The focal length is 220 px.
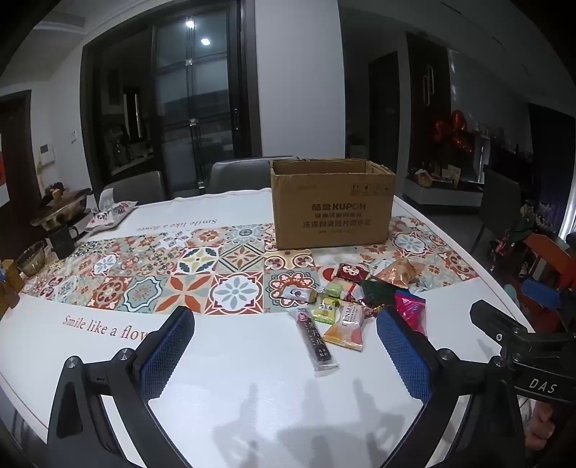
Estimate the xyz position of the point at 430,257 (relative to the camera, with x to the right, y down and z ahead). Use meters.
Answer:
(0.306, 0.026, 0.395)

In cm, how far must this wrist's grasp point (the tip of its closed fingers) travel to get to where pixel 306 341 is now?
14.6

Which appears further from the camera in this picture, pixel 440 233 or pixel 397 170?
pixel 397 170

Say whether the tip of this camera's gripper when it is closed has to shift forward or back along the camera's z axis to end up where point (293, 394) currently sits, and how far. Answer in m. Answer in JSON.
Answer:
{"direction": "forward", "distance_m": 0.070}

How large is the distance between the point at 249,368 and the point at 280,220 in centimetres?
26.0

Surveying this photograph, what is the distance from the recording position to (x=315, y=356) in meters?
0.225

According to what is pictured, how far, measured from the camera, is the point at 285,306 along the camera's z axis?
1.039 ft

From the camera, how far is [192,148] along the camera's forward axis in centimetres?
147.7

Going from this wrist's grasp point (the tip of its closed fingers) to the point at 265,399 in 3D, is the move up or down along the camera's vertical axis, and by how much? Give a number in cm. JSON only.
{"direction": "down", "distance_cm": 13.2}

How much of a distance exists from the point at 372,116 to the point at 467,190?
6.335 ft

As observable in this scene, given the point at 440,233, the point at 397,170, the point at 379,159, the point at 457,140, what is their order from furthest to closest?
1. the point at 379,159
2. the point at 397,170
3. the point at 457,140
4. the point at 440,233

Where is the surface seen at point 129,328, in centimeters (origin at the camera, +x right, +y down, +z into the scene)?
(-24.6, 13.2, 26.8)

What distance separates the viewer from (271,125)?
1355 millimetres

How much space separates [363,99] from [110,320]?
407.4 centimetres

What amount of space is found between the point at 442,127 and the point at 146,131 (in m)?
4.470

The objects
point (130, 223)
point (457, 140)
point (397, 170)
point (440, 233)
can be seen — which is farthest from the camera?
point (397, 170)

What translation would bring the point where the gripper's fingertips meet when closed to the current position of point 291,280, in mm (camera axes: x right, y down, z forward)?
(10, 24, 236)

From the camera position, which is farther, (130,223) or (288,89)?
(288,89)

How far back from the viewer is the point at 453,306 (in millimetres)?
276

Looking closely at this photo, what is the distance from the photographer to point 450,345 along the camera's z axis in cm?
22.1

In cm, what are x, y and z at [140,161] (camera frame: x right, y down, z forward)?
(-178.9, -102.9, 216.1)

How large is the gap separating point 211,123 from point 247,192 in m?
1.017

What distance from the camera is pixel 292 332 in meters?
0.275

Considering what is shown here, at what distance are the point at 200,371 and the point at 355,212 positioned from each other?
365 mm

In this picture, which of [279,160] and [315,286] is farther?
[279,160]

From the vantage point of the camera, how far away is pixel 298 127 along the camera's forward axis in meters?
1.378

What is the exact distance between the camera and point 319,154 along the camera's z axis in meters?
1.488
